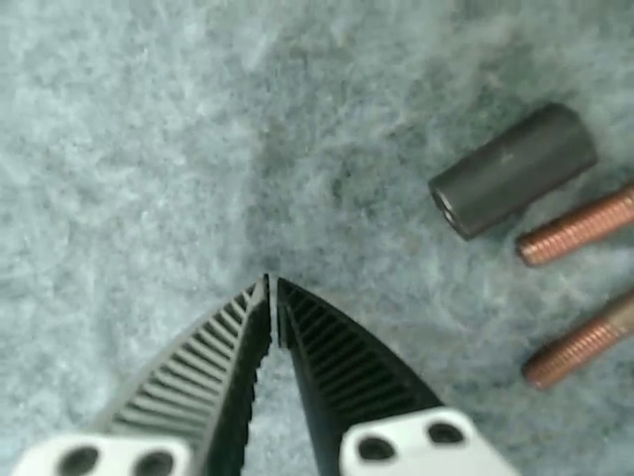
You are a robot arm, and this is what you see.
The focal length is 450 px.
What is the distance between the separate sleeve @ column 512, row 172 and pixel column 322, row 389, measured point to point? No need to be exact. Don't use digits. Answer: Sixty-four millimetres.
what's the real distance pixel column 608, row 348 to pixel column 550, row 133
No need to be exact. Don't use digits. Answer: Seventy-four millimetres.
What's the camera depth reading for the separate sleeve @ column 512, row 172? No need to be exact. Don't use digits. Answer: One hundred one millimetres.
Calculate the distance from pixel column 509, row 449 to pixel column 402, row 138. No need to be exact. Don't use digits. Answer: One hundred six millimetres.
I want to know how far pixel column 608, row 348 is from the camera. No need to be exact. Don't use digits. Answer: One hundred thirty-three millimetres.
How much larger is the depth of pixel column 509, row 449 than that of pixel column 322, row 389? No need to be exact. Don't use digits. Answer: Fifty-seven millimetres.
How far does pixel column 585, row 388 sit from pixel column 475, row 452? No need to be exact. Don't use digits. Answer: Ninety-one millimetres.
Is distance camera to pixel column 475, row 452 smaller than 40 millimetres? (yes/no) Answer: No.
